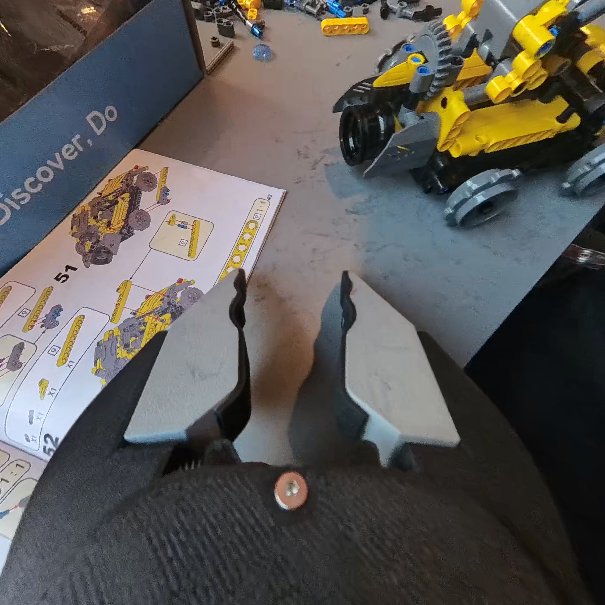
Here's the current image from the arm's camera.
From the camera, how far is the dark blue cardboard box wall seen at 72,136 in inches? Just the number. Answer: 5.8
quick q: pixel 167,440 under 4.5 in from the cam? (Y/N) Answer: Y
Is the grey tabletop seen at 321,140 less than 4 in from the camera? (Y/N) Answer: N
